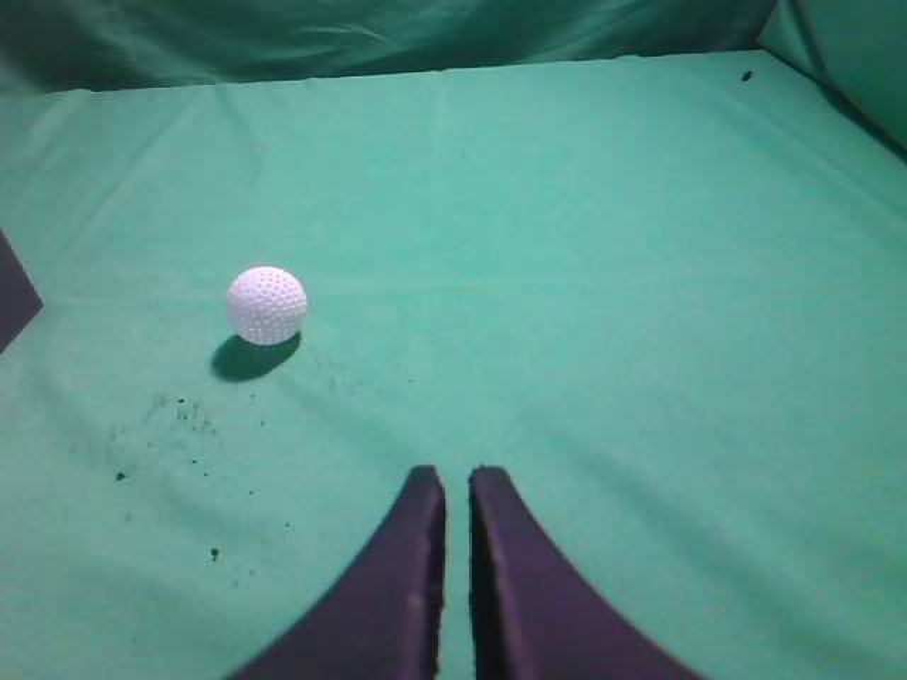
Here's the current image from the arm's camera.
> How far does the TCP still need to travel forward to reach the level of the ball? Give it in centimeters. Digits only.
22.0
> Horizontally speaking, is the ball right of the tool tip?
no
